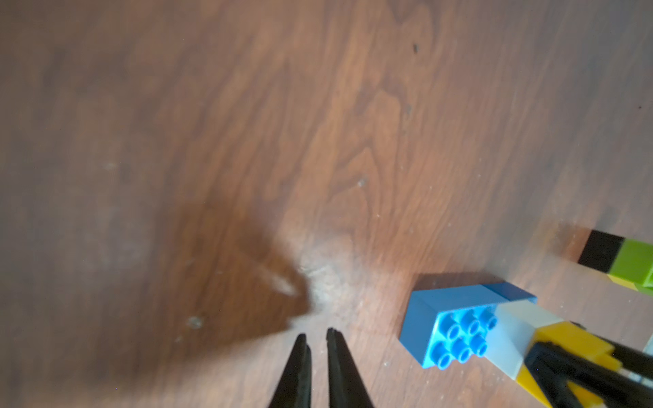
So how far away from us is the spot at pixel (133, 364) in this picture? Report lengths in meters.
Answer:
Around 0.079 meters
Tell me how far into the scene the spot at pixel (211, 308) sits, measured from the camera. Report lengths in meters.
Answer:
Around 0.085 meters
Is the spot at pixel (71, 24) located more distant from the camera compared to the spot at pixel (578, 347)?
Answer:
No
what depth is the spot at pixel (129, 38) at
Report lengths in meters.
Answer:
Around 0.059 meters
